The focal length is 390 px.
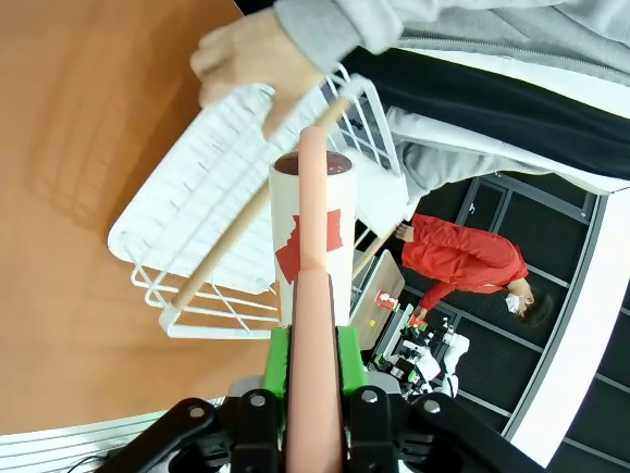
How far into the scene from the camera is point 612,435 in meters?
3.276

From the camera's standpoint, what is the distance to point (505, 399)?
403.0 centimetres

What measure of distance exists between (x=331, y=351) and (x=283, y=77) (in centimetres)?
28.8

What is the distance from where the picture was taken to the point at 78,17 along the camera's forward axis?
0.259 m

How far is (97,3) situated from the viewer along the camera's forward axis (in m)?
0.267

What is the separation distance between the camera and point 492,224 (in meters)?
4.669

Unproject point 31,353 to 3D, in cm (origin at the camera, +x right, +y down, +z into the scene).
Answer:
(-30.9, 12.6, 33.7)

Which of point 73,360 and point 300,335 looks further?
point 73,360

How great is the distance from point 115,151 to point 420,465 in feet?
1.262

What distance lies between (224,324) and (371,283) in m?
1.409

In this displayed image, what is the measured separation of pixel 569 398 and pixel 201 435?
4921mm

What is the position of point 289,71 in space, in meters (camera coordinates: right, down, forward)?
(-0.022, -0.150, 0.337)

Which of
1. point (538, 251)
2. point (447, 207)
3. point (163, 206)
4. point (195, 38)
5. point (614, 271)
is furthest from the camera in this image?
point (447, 207)

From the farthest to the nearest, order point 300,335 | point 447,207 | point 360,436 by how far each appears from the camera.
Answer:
point 447,207 → point 300,335 → point 360,436

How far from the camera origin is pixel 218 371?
0.747 metres

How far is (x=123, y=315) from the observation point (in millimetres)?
458

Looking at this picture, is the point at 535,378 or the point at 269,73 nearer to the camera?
the point at 269,73

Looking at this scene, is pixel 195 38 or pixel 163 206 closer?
pixel 195 38

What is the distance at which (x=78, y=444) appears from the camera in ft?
1.859

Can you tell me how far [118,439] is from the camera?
26.52 inches

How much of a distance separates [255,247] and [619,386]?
15.904 feet

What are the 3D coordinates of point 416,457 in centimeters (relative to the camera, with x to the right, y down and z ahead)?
(2.9, 6.3, 9.8)

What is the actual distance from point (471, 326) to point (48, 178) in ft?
15.623
